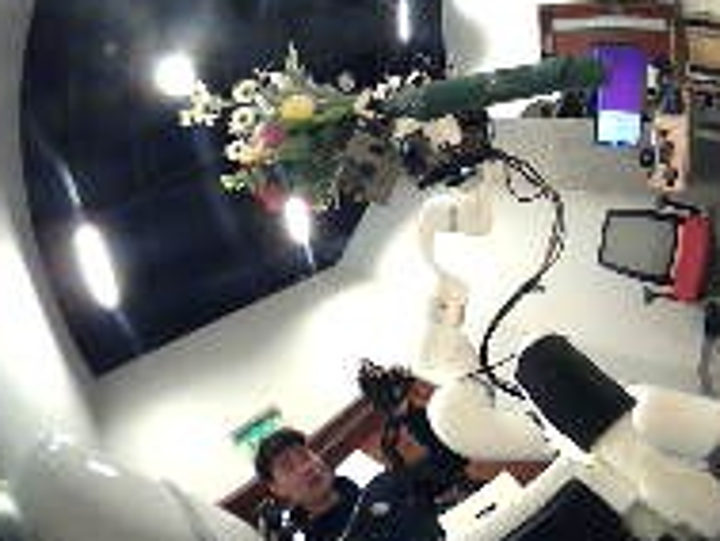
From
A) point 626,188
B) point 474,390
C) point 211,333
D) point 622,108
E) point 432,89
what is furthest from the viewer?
point 211,333

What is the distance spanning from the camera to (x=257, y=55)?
7.149ft

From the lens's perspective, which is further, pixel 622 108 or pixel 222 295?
pixel 222 295

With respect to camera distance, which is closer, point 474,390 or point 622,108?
point 474,390

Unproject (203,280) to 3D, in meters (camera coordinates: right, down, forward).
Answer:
(-1.387, 0.114, 2.487)

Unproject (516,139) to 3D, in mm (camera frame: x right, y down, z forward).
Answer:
(1350, -1149, 2121)

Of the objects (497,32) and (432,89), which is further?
(497,32)

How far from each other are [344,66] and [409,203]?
1.777m

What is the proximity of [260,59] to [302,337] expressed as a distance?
248.2 cm

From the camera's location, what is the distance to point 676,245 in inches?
42.68

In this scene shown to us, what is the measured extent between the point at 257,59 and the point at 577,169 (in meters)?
3.030

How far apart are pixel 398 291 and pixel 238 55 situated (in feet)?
8.710

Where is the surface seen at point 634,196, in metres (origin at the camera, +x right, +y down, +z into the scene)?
(2.160, -0.530, 1.587)

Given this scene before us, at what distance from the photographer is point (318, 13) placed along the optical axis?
236.4cm

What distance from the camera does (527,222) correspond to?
7.353 ft

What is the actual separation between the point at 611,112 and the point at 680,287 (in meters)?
1.248

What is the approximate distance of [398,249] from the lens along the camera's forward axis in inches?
119.43

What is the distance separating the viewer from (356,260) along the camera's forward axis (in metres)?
3.327

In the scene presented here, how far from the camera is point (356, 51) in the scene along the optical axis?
9.322ft

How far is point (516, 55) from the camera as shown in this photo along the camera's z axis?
295.9 cm

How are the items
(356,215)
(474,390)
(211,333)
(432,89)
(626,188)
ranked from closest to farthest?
(432,89) < (474,390) < (626,188) < (211,333) < (356,215)

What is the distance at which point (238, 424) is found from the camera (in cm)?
166.2

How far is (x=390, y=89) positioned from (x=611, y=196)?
2463 millimetres
